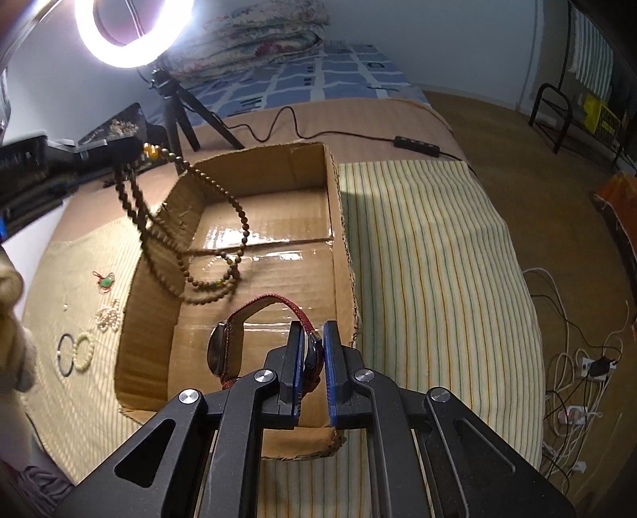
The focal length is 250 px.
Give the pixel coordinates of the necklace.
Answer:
(199, 255)

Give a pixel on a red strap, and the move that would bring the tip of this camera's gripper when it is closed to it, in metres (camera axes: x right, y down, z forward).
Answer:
(259, 305), offset (-0.031, -0.014, 0.004)

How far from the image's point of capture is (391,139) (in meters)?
0.320

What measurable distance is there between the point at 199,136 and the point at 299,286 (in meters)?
0.430

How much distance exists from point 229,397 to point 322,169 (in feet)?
0.761

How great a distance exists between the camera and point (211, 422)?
0.062 meters

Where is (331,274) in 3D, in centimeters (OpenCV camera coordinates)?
(1.6, 0.8, 21.1)

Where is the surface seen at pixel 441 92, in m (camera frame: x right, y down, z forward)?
(0.823, -1.113, 1.127)

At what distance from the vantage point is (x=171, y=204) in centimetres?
22.1

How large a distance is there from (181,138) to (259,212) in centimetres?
37.4

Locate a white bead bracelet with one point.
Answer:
(84, 353)

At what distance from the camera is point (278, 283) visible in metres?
0.213

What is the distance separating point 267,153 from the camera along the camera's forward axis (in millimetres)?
234

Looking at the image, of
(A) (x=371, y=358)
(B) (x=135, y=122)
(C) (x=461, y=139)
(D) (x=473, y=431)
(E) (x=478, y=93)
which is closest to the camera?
(D) (x=473, y=431)

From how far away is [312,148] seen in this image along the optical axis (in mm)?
225

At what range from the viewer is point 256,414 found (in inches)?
2.44

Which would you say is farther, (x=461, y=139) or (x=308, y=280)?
(x=461, y=139)

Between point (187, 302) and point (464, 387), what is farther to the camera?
point (187, 302)

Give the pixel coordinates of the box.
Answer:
(335,223)

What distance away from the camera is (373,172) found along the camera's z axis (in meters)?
0.277

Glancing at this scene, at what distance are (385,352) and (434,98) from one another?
1.542m
